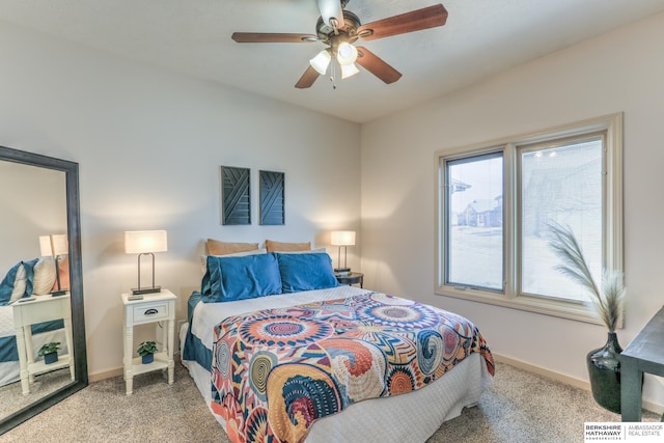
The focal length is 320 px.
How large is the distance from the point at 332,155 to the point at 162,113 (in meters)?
2.12

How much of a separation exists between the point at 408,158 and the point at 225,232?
2.39m

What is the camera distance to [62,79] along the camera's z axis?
2.59 metres

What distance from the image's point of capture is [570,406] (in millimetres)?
2334

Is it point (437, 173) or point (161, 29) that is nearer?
point (161, 29)

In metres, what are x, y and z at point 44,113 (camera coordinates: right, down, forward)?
(-2.26, -0.85, 2.51)

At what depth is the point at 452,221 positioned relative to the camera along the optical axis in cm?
374

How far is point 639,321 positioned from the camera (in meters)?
2.37

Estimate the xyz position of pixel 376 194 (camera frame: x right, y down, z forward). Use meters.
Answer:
(0.62, -0.38, 4.49)

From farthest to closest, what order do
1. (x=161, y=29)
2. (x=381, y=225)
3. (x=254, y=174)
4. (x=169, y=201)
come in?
(x=381, y=225) > (x=254, y=174) > (x=169, y=201) > (x=161, y=29)

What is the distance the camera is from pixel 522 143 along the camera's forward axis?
10.0ft

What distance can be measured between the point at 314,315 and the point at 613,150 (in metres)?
2.62

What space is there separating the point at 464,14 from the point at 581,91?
4.13ft

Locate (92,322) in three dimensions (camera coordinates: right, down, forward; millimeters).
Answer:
(-2041, 859, 2725)

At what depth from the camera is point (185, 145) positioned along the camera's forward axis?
3.20 meters

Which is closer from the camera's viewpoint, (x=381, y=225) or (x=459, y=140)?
(x=459, y=140)

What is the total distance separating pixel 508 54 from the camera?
2781 mm

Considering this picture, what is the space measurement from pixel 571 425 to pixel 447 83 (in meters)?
3.09

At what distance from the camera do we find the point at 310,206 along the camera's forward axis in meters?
4.17

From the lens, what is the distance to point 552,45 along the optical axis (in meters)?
2.64

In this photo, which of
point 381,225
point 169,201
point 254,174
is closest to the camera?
point 169,201

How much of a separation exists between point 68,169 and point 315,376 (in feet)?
8.37

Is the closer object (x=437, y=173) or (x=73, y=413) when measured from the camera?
(x=73, y=413)
